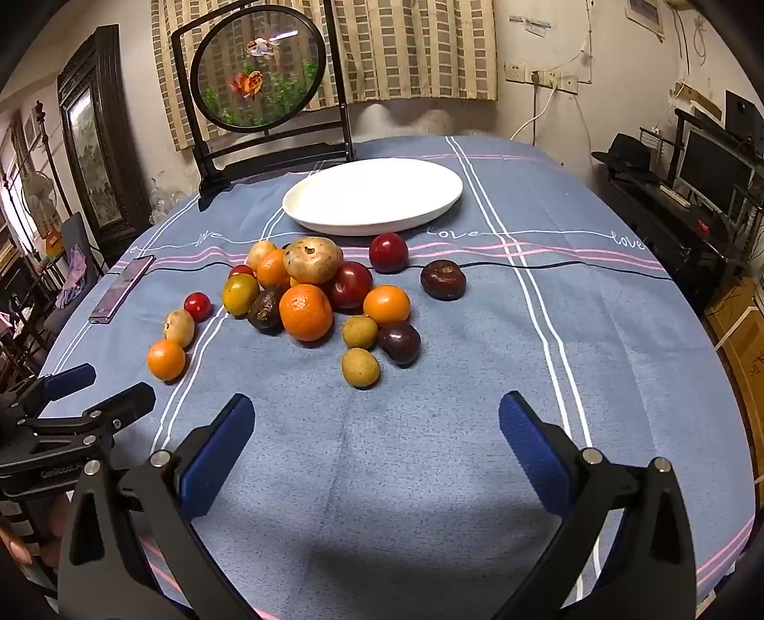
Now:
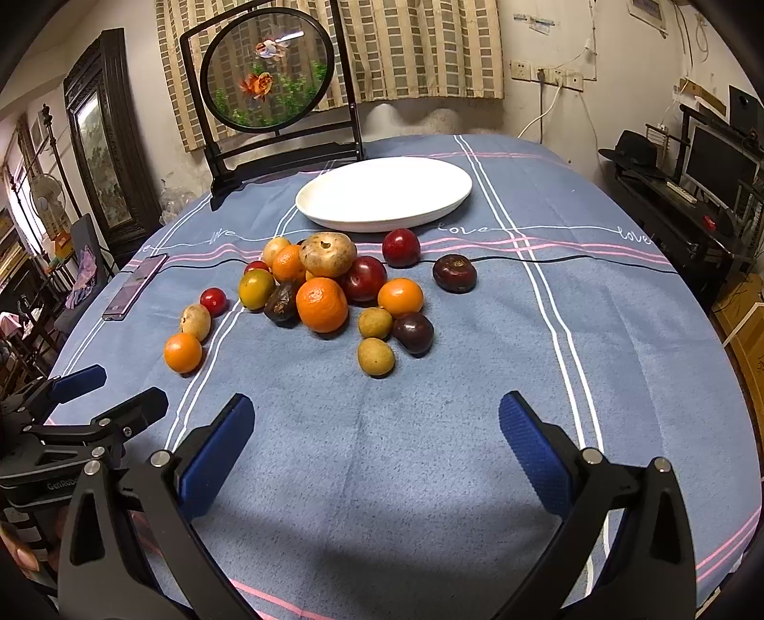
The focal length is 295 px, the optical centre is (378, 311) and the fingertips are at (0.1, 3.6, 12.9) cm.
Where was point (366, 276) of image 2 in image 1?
[352, 283]
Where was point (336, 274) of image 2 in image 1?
[321, 281]
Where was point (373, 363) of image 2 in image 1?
[357, 374]
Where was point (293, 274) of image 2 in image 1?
[277, 279]
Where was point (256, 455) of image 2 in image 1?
[240, 467]
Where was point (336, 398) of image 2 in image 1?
[320, 410]
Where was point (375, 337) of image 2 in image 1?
[359, 347]
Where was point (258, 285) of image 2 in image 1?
[242, 291]
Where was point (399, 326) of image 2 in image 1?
[385, 336]
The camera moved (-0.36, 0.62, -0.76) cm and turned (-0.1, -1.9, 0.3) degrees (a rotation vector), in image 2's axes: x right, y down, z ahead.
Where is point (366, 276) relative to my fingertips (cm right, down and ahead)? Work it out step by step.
Match in image 1: (352, 283)
Lens distortion: small
With the camera's turn undone = (352, 283) rotated by (0.1, 1.9, -0.3) degrees = (362, 283)
Shift in y = 283 − 276 = 7 px, too small to triangulate
Estimated depth ≈ 25.0 cm
Right of the camera = (x − centre x) × depth / focal length = (366 − 378) × 25.0 / 295 = -1.0 cm
Down from the camera = (y − centre y) × depth / focal length = (276 − 311) × 25.0 / 295 = -3.0 cm
Offset = (right, down, depth) − fingertips = (-1.0, -3.0, 25.0) − (0.1, 3.6, 12.9) = (-1.1, -6.6, 12.1) cm
Between the fingers? no
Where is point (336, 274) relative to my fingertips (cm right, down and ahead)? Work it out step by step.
Match in image 1: (321, 281)
Lens distortion: small
With the camera's turn undone = (321, 281) rotated by (0.1, 1.9, -0.3) degrees = (331, 281)
Shift in y = 281 − 274 = 7 px, too small to triangulate
Estimated depth ≈ 24.1 cm
Right of the camera = (x − centre x) × depth / focal length = (336 − 378) × 24.1 / 295 = -3.4 cm
Down from the camera = (y − centre y) × depth / focal length = (274 − 311) × 24.1 / 295 = -3.0 cm
Offset = (right, down, depth) − fingertips = (-3.4, -3.0, 24.1) − (0.1, 3.6, 12.9) = (-3.5, -6.6, 11.2) cm
Between the fingers? no
